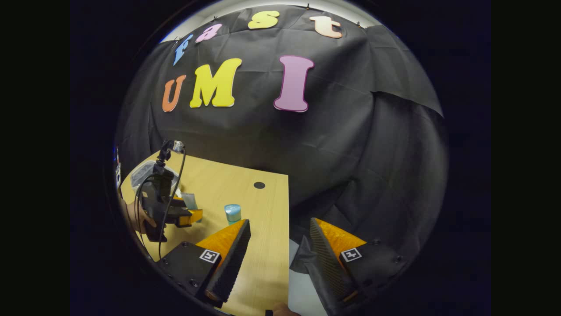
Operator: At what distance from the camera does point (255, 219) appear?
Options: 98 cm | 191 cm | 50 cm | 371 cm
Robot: 50 cm
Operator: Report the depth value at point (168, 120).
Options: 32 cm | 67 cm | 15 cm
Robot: 67 cm
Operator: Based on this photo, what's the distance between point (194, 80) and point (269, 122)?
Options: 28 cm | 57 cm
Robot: 57 cm
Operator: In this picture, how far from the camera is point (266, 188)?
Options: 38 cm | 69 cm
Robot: 69 cm
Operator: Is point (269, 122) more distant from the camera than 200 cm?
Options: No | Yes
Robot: No
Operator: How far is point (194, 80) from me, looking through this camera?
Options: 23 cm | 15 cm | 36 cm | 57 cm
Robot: 57 cm
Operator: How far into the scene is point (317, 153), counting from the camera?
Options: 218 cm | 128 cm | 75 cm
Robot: 75 cm
